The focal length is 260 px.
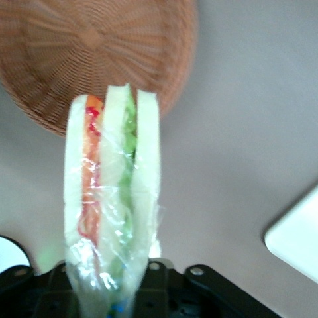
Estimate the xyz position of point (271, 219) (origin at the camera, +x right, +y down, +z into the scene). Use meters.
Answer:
(0.201, 0.107, 0.461)

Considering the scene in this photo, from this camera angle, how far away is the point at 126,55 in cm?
38.6

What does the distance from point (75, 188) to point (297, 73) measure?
375mm

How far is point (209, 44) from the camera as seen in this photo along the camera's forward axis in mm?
371

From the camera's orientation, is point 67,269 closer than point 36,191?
Yes

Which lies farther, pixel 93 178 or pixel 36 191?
pixel 36 191

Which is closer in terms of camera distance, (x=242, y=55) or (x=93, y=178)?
(x=93, y=178)

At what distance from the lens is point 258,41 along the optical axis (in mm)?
362

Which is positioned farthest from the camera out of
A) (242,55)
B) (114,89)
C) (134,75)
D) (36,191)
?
(36,191)

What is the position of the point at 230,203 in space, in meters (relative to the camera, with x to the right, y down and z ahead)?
(0.126, 0.080, 0.461)

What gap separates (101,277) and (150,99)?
0.082 metres

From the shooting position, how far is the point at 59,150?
1.536 ft

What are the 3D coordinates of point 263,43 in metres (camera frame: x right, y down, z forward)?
(0.146, -0.161, 0.362)

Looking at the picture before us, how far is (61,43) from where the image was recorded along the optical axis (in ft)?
1.282

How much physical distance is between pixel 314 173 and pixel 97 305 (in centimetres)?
42.5

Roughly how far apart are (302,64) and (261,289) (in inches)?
16.78

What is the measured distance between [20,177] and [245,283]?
0.501 m

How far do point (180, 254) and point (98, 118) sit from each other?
461 millimetres

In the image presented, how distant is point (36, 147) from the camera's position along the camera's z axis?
0.474 meters

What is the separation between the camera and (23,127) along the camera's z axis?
462 millimetres

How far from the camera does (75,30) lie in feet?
1.258

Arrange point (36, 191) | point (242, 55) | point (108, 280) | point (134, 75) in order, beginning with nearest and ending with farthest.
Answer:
point (108, 280) → point (242, 55) → point (134, 75) → point (36, 191)

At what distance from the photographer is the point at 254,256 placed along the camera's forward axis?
0.495 m
